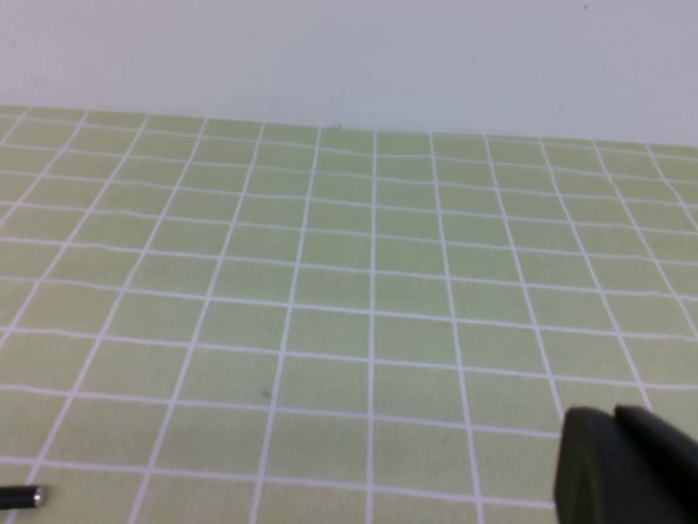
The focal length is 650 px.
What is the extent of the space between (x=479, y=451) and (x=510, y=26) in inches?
13.71

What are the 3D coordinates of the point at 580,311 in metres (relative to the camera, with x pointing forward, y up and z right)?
(0.405, -0.026, 0.148)

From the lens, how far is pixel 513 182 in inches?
20.59

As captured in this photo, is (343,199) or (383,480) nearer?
(383,480)

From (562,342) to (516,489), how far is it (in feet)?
0.361

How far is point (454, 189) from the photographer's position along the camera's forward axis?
50.3 centimetres

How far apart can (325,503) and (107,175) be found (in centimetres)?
29.3

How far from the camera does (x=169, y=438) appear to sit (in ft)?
0.986

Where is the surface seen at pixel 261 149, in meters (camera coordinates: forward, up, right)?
(0.518, 0.095, -0.062)

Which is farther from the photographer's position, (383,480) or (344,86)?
(344,86)

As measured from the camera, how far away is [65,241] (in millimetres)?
405

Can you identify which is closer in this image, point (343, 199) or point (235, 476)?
point (235, 476)

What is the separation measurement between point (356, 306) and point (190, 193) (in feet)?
0.511

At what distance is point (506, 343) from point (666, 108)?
32.2 centimetres

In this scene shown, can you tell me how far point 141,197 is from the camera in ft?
1.475

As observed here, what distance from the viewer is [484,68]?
537 mm

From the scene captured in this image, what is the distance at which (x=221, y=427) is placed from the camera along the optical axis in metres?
0.308

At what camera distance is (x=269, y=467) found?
294 millimetres

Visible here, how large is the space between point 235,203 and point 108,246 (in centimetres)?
9.1

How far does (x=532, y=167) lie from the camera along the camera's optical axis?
1.799 ft

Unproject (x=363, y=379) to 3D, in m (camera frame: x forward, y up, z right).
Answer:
(0.341, -0.057, 0.013)
